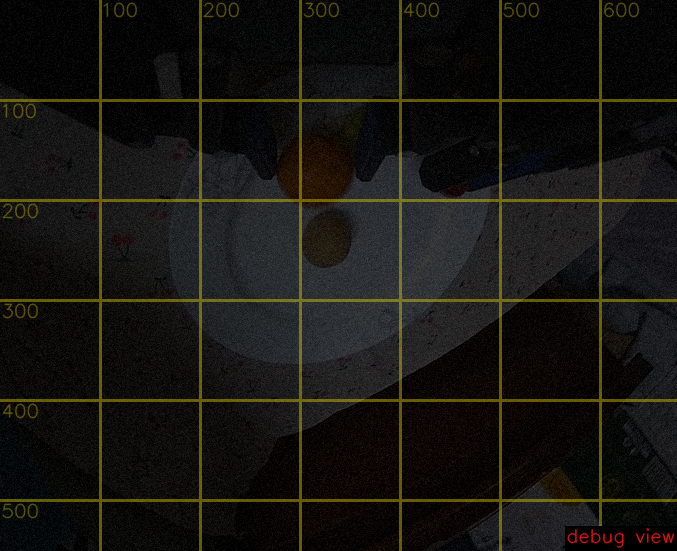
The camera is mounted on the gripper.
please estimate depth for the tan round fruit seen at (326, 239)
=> 20.7 centimeters
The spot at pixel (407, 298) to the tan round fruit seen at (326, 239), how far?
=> 10.6 centimeters
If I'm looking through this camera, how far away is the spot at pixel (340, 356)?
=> 28.9 centimeters
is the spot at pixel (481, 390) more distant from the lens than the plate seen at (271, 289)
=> Yes
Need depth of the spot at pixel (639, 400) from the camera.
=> 55.9 centimeters
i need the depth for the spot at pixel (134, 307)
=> 20.8 centimeters
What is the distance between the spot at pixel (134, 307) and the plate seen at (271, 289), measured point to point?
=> 8.5 centimeters
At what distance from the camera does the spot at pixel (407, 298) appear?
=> 28.8 centimeters
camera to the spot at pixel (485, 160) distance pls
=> 14.4 centimeters
